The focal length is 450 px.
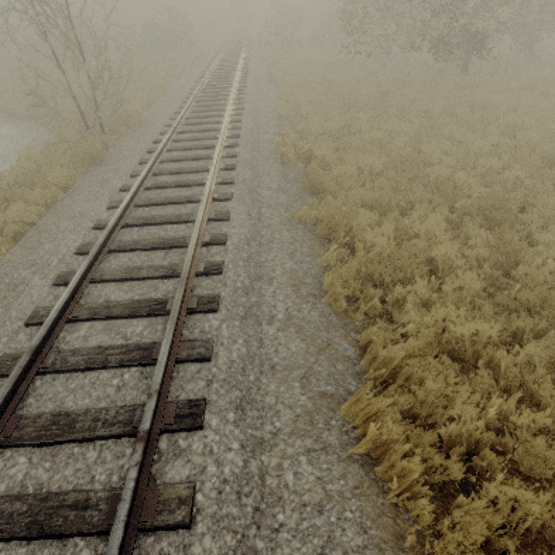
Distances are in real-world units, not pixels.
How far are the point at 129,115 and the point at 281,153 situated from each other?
8.03 m

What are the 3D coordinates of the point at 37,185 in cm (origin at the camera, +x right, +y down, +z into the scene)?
(-599, -223, 1188)

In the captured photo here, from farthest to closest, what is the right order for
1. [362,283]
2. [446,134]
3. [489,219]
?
[446,134] → [489,219] → [362,283]

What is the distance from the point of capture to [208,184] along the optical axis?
31.6 feet

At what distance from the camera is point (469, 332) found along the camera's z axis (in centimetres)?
549

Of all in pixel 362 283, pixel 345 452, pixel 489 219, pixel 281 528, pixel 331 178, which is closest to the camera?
pixel 281 528

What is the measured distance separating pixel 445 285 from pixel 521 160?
6.27 meters

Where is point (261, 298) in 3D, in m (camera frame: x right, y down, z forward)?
(-0.21, 0.33, 6.43)

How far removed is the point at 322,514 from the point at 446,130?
12568 mm

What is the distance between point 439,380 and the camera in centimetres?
473

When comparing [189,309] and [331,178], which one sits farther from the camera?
[331,178]

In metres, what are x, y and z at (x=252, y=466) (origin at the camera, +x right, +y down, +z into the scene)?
(-0.22, 1.71, 3.92)

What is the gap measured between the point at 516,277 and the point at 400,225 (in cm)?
284

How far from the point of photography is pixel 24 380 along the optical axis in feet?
16.1

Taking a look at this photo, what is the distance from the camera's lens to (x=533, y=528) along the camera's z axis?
11.9 ft

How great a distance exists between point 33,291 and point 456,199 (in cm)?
820

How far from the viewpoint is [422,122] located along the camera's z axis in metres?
15.3

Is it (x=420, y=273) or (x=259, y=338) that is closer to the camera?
(x=259, y=338)

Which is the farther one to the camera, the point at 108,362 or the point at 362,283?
the point at 362,283

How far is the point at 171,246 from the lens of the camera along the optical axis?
762 centimetres

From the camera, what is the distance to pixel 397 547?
11.1 ft

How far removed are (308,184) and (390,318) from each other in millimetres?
4624
